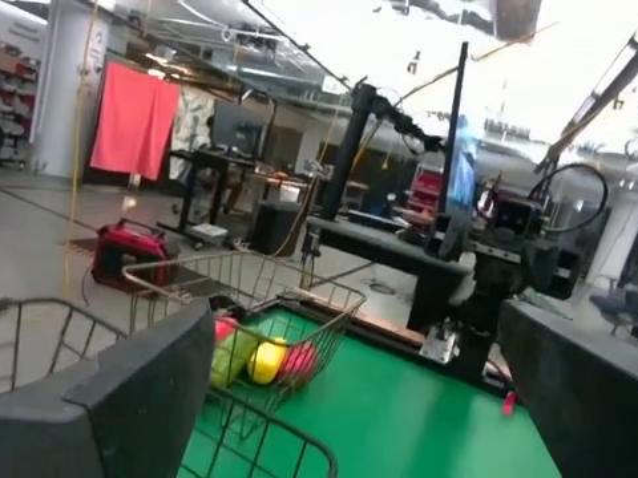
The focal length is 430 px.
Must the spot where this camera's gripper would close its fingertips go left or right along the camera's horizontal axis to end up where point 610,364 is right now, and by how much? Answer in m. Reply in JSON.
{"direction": "right", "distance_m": 0.038}

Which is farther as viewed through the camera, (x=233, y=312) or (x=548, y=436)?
(x=233, y=312)

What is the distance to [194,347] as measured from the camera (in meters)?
0.090

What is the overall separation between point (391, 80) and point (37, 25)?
4128 mm

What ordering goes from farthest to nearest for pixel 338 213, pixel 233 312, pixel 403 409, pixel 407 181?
pixel 407 181, pixel 338 213, pixel 233 312, pixel 403 409

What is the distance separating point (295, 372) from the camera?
54.6 cm

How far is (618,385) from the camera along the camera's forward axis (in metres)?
0.068

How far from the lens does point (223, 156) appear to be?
409.3cm

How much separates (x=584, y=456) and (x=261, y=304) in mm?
739

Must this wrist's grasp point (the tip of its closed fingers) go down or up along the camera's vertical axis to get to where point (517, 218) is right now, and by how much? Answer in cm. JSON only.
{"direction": "up", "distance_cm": 4.7}

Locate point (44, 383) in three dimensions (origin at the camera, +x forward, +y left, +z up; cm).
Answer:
(6.5, 4.2, -2.2)

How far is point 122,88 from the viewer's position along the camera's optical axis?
16.621ft

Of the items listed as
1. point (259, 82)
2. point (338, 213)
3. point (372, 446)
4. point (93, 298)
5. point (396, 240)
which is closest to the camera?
point (372, 446)

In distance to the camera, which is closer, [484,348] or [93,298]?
[484,348]

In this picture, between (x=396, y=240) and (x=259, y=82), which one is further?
(x=259, y=82)

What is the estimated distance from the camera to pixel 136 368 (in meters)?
0.070

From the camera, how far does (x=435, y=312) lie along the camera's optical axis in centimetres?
107.5

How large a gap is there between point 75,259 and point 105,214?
125.2 centimetres

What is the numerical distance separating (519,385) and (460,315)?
66.1cm

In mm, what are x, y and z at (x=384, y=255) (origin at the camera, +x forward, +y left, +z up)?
(1117, -170, -43)

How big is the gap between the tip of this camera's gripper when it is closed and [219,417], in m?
0.403

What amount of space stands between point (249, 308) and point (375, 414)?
28.4 cm

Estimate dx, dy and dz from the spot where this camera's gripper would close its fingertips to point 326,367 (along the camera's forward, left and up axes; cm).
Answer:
(53.0, 0.0, -17.1)

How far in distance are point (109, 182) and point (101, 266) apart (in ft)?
9.446

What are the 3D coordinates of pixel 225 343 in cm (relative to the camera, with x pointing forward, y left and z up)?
(53.6, 11.7, -13.0)

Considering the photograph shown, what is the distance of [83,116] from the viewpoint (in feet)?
16.894

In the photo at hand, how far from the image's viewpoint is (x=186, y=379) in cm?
8.7
